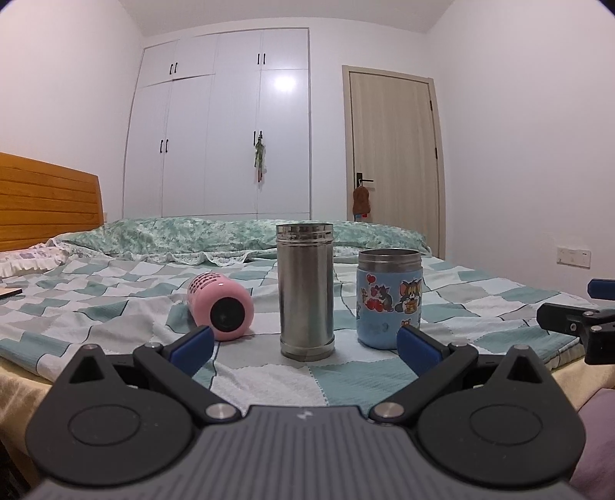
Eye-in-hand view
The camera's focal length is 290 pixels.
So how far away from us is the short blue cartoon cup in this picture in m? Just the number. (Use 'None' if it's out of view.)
0.30
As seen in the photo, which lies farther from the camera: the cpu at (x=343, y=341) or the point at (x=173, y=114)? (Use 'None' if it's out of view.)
None
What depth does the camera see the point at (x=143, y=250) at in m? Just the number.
1.10
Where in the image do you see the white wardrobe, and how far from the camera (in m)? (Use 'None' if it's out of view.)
(x=219, y=127), 2.18 m
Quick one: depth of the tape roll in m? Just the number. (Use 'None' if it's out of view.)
None
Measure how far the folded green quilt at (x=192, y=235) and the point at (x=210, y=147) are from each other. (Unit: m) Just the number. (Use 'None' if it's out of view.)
1.31
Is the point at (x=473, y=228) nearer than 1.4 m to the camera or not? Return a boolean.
false
